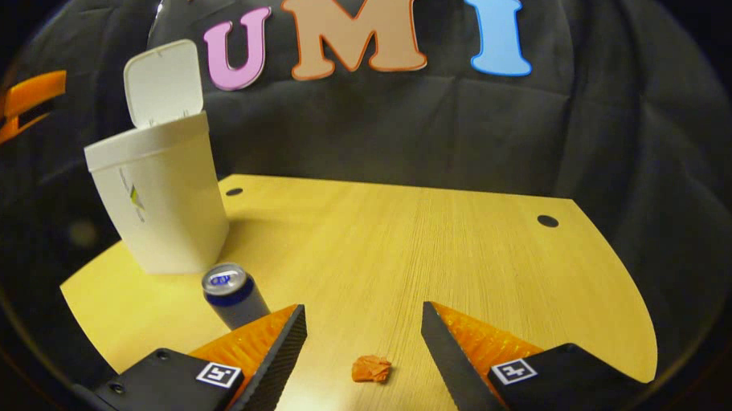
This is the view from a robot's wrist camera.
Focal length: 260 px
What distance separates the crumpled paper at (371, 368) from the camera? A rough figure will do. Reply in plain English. That's 23 cm.
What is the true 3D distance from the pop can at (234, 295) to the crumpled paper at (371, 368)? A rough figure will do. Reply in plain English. 17 cm
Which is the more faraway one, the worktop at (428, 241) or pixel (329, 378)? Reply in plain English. That's the worktop at (428, 241).
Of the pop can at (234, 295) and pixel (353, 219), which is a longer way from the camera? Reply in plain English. Pixel (353, 219) is farther.
